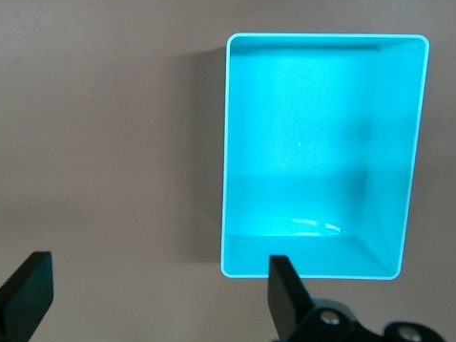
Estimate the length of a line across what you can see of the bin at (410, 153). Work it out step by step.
Actual size ≈ 25.2 cm
Edges: (224, 153), (415, 158)
Size in the image = √((415 − 224)² + (158 − 153)²) = 191 px
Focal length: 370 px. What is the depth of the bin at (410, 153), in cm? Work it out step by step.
Distance = focal length × actual size ÷ size in the image = 370 × 25.2 ÷ 191 = 48.8 cm
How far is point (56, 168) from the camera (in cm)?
57.8
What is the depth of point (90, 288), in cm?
61.6
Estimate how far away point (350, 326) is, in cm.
10.1
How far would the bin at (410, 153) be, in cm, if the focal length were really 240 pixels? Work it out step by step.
Distance = focal length × actual size ÷ size in the image = 240 × 25.2 ÷ 191 = 31.7 cm
